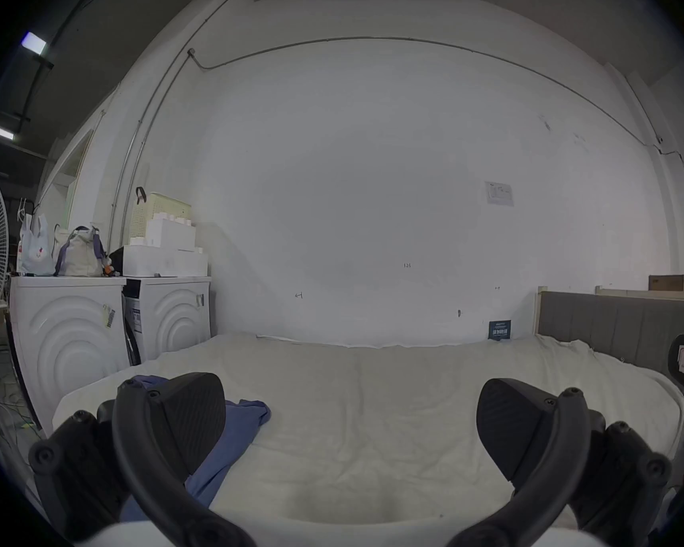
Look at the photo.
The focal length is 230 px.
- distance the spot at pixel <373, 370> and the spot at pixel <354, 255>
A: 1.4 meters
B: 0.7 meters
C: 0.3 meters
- B
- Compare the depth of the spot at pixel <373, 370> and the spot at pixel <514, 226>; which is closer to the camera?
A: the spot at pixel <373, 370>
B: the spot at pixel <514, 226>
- A
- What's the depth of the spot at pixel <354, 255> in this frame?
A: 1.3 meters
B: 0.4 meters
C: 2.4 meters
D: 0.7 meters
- A
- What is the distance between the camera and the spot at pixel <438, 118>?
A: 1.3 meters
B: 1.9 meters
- A
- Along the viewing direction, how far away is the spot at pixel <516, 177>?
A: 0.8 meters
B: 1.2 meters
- B
